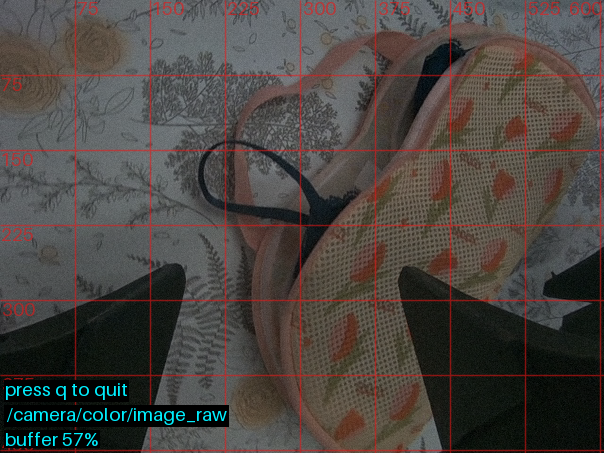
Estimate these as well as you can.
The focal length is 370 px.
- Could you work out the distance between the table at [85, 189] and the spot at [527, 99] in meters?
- 0.304 m.
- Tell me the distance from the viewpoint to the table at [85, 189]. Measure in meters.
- 0.204 m.
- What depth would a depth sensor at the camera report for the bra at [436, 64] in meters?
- 0.236 m.
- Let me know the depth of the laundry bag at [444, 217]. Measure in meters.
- 0.240 m.
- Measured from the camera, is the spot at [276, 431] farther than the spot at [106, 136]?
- Yep.
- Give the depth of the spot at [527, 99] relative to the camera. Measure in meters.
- 0.269 m.
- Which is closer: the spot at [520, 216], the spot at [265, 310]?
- The spot at [265, 310].
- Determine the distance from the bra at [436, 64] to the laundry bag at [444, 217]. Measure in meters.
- 0.099 m.
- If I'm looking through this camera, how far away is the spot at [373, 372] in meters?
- 0.229 m.
